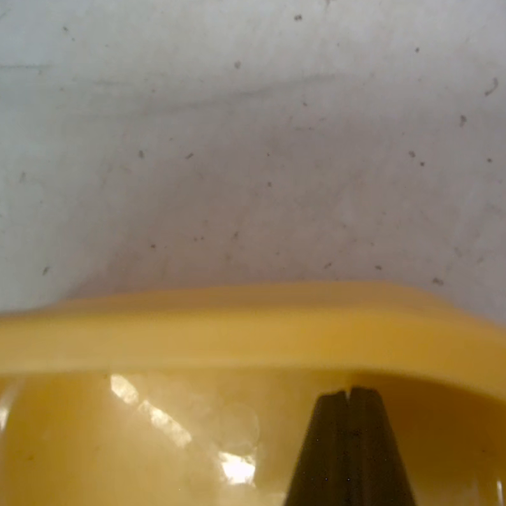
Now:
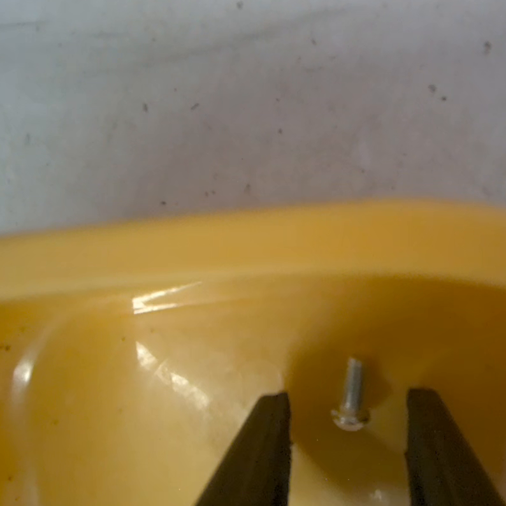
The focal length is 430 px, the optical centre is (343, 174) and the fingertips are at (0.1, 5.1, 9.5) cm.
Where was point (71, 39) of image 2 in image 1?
[72, 84]
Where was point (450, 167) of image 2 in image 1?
[426, 227]
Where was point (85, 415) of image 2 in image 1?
[62, 451]
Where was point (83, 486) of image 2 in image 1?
out of view
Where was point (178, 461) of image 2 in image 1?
[152, 499]
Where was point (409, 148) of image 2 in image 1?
[388, 208]
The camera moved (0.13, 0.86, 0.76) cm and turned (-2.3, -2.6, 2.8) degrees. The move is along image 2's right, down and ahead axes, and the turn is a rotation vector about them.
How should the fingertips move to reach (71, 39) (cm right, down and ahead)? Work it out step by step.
Same point in image 1: (72, 84)
Lens distortion: small
Corrected for the turn = (72, 84) rotated by (2.3, 2.6, -2.8) degrees = (92, 81)
Parallax in y = 81 − 39 = 42 px
Pixels from centre = 81 − 174 = -93 px
Depth = (focal length × move down − pixels from centre × move ahead) ÷ parallax = (430 × 0.86 − (-93) × 0.76) ÷ 42 = (369.8 − (-70.68)) ÷ 42 = 440.48 ÷ 42 = 10.5 cm
Right of the camera ≈ -6.7 cm
Down from the camera ≈ -3.1 cm
Offset = (right, down, depth) − fingertips = (-6.7, -3.1, 10.5) − (0.1, 5.1, 9.5) = (-6.8, -8.2, 1.0) cm
Would closing now pinch that exact spot? no
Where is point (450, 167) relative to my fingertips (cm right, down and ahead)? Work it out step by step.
Same point in image 1: (426, 227)
Lens distortion: small, but non-square pixels can throw off triangulation
Estimated depth ≈ 10.0 cm
Right of the camera = (x − centre x) × depth ÷ focal length = (450 − 343) × 10.0 ÷ 430 = 2.5 cm
Down from the camera = (y − centre y) × depth ÷ focal length = (167 − 174) × 10.0 ÷ 430 = -0.2 cm
Offset = (right, down, depth) − fingertips = (2.5, -0.2, 10.0) − (0.1, 5.1, 9.5) = (2.4, -5.3, 0.5) cm
Would closing now pinch that exact spot? no
